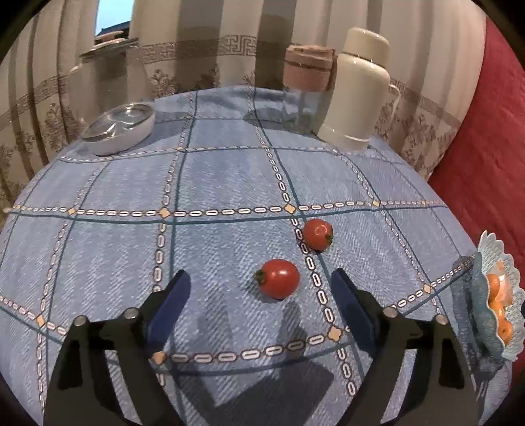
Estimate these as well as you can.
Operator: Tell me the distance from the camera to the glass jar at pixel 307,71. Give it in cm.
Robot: 26.4
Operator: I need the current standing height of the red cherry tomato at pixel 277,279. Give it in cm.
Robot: 2.4
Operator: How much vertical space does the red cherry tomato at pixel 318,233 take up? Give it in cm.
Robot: 2.0
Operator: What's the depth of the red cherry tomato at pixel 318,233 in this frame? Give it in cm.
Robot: 16.7
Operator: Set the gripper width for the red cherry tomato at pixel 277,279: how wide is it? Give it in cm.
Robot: 2.9
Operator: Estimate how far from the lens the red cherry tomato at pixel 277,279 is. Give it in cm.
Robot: 12.9
